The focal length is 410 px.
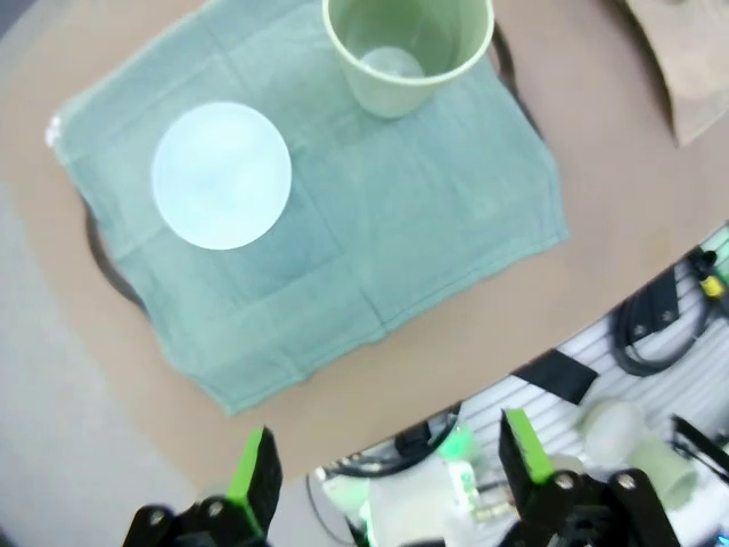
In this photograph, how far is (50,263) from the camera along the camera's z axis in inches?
12.99

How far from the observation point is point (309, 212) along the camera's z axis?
0.342 meters

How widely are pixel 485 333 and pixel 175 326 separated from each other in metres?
0.297

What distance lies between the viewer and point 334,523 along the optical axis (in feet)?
1.588

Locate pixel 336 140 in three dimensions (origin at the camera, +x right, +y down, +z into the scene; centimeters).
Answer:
(-1.8, -12.0, 33.6)

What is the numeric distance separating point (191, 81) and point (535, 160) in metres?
0.319

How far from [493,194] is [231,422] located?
335 millimetres

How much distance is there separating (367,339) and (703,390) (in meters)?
0.683

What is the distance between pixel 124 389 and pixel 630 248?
0.570m

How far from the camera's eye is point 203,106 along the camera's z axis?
1.024 ft

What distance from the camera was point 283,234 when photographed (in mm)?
342

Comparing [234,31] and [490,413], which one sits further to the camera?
[490,413]

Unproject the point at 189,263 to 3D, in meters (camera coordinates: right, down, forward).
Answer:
(-0.145, -0.016, 0.334)

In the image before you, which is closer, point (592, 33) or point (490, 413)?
point (592, 33)

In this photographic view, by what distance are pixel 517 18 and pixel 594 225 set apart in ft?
0.761

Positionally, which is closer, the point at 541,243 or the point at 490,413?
the point at 541,243

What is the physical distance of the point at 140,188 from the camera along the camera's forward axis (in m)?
0.316

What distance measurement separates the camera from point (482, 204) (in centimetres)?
35.7

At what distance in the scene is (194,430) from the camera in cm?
38.3

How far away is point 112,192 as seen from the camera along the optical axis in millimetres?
315

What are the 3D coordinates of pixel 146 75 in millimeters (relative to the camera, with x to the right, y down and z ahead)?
(-185, -181, 297)
